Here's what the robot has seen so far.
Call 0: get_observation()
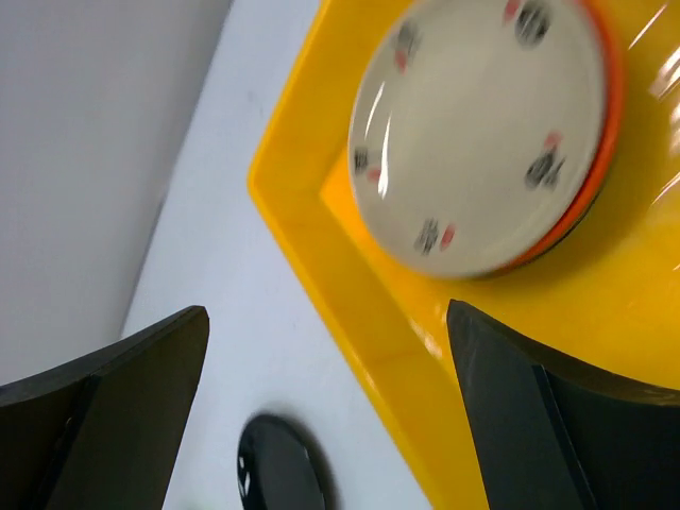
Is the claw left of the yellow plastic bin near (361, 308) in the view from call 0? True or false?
true

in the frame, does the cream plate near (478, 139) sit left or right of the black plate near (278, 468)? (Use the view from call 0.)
right

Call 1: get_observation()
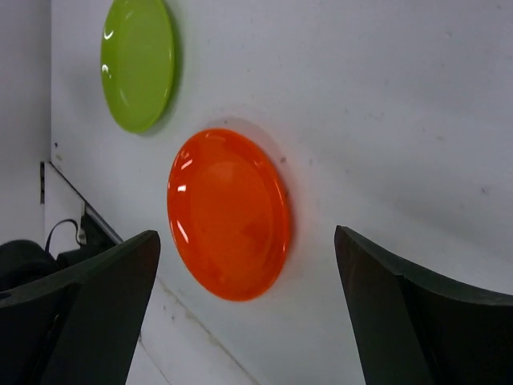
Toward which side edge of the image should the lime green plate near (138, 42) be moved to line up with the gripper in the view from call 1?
right

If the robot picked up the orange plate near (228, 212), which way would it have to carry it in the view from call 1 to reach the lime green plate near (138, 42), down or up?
up

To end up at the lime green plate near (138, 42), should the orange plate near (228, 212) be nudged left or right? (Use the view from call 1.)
left

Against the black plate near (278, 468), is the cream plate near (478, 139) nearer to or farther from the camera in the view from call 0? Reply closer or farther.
closer

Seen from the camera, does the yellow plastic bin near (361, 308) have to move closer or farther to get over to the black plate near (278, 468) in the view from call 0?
farther

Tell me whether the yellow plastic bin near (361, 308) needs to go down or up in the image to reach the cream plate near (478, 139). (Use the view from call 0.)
up

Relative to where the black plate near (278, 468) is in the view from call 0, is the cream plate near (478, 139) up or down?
up

